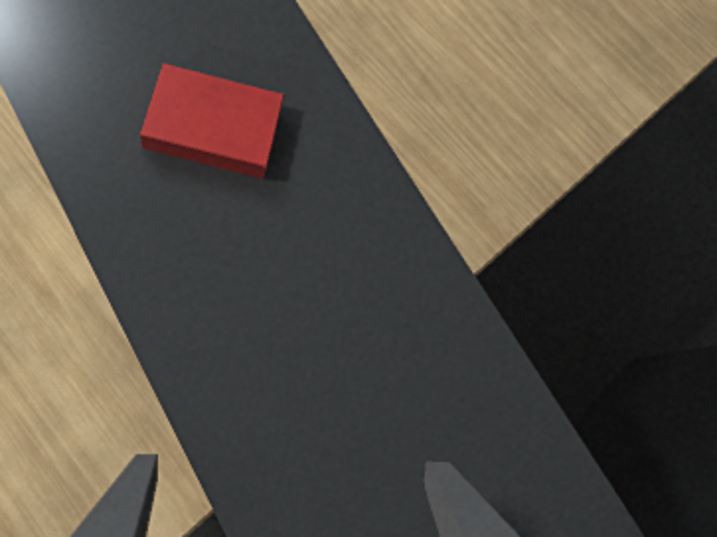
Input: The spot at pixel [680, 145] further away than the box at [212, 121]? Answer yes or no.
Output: Yes
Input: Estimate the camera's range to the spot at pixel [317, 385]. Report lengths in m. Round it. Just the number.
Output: 0.36
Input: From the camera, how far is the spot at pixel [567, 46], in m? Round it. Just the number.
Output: 0.48
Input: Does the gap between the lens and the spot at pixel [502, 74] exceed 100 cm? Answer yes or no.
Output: No
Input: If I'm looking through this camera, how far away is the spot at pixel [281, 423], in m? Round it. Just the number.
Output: 0.35
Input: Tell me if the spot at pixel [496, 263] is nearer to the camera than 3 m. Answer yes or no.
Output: Yes
